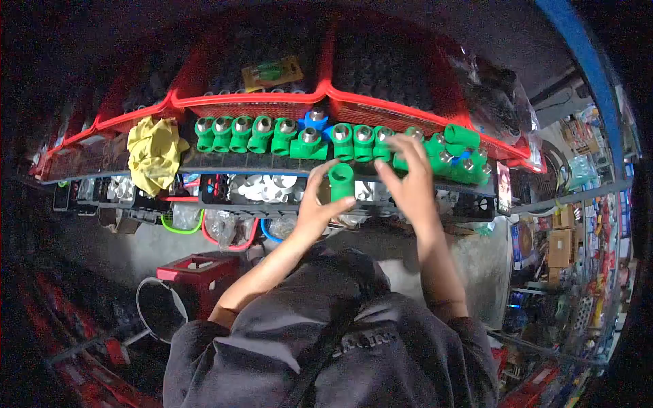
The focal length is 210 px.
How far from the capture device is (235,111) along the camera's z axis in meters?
0.32

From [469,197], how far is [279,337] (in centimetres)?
91.9

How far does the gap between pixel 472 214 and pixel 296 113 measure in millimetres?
924

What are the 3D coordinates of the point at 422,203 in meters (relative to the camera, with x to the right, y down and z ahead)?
(0.127, -0.010, 0.260)

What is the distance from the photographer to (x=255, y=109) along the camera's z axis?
0.32m

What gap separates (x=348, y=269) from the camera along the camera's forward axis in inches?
14.51

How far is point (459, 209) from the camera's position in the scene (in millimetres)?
826

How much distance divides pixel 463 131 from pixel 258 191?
21.63 inches

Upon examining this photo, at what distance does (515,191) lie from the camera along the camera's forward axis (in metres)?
0.45

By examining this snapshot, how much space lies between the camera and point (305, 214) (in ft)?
0.98

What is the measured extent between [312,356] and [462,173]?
432 millimetres

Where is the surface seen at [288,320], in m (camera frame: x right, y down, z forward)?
(-0.040, 0.113, 0.192)

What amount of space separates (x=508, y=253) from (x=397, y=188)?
2.28m

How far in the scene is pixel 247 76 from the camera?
1.051ft

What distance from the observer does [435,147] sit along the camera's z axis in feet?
1.21

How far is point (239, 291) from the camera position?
1.006 ft

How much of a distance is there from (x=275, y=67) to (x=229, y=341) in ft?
1.44

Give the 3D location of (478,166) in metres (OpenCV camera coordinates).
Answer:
(0.336, -0.098, 0.368)
